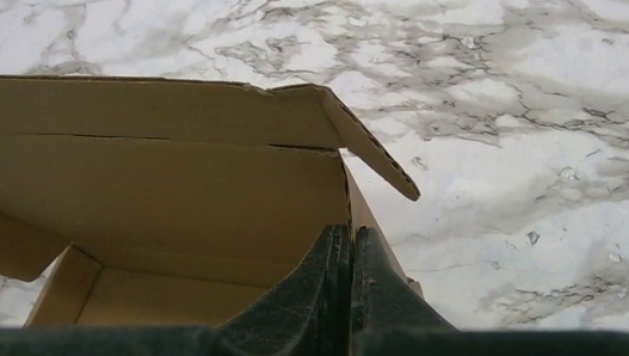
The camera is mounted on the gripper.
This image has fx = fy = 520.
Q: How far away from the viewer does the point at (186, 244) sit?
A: Depth: 236 millimetres.
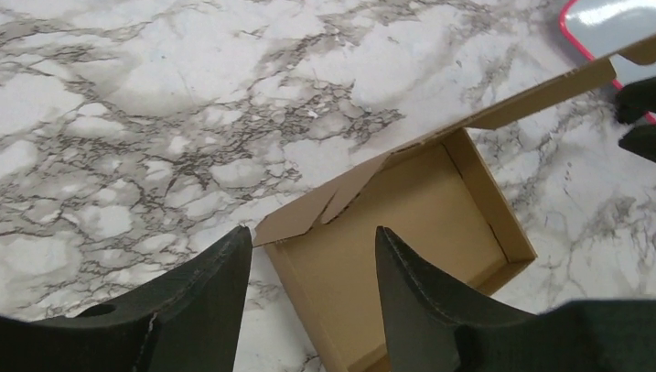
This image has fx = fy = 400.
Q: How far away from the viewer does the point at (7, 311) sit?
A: Depth: 229 millimetres.
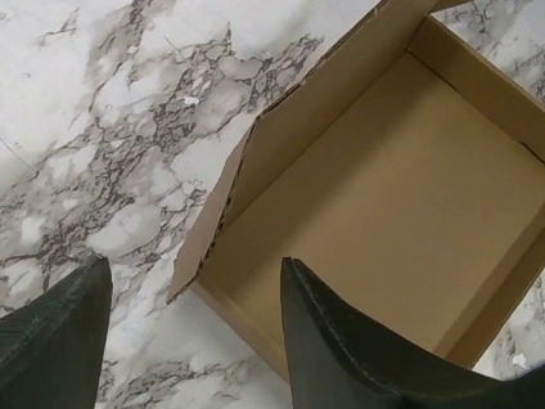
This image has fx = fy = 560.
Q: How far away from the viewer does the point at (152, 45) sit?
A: Depth: 320 millimetres.
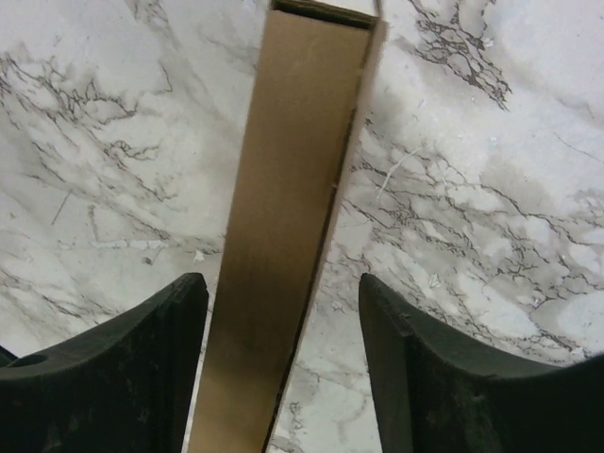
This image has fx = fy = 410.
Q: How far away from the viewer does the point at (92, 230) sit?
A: Depth: 275 millimetres.
